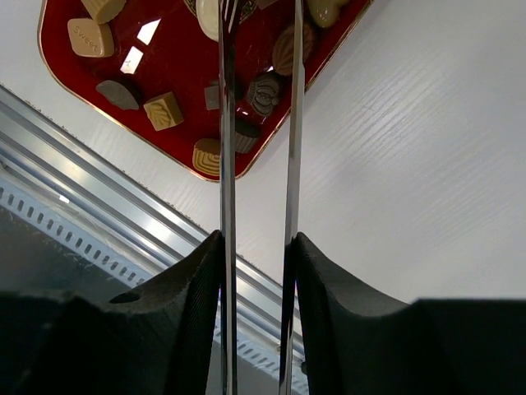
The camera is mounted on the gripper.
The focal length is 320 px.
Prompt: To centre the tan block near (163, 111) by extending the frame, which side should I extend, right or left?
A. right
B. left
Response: B

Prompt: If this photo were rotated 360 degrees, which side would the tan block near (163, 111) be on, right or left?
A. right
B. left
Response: B

